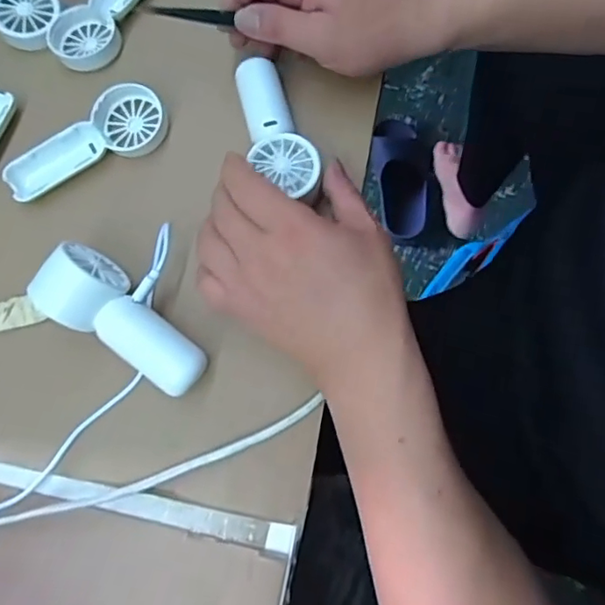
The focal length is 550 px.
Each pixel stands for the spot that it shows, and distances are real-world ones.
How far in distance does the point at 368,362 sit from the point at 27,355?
215 mm

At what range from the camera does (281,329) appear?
300mm

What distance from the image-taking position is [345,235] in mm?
304

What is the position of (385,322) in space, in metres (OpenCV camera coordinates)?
(0.045, 0.007, 0.289)

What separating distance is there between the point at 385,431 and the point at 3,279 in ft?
0.851

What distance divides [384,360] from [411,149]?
2.825 feet

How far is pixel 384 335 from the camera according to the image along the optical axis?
28.7 cm

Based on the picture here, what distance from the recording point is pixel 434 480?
11.11 inches

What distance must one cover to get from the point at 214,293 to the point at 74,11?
0.800 feet

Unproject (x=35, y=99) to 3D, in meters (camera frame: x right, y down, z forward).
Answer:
(-0.190, -0.149, 0.382)

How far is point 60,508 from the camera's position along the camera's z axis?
1.099 ft

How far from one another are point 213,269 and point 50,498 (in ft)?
0.521

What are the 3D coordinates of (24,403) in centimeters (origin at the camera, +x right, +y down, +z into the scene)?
(-16.6, 5.5, 35.7)

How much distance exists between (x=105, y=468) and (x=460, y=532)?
0.657 feet

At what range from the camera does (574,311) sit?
12.74 inches

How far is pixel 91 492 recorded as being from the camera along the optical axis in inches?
13.52

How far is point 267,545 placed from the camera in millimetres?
331

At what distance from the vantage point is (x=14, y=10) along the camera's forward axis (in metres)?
0.375
